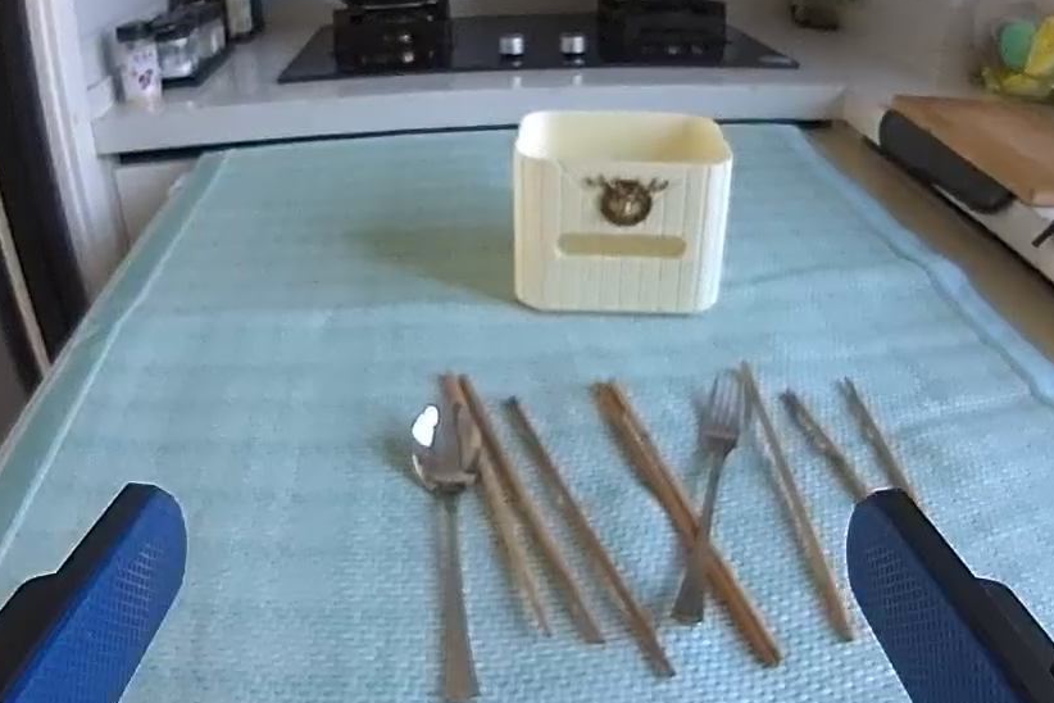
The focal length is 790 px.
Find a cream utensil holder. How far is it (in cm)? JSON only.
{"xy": [621, 203], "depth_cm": 55.8}
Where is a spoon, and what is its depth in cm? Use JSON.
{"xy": [443, 440], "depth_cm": 45.2}
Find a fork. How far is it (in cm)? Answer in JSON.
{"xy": [727, 406], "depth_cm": 48.8}
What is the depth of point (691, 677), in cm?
31.5
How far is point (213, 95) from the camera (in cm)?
98.7
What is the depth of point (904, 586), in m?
0.088
